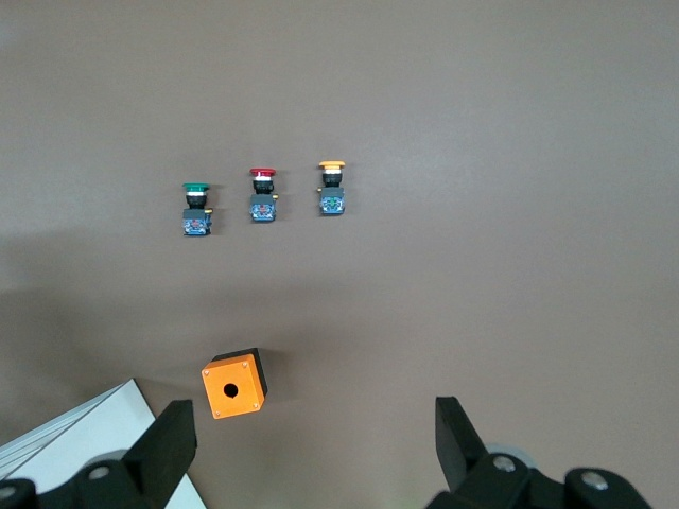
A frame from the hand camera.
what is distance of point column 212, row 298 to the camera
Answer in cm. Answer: 65.2 cm.
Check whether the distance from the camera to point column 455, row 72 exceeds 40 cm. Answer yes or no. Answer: Yes.
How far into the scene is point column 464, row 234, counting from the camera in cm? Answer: 63.6 cm.
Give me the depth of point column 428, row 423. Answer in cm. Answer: 67.0 cm.
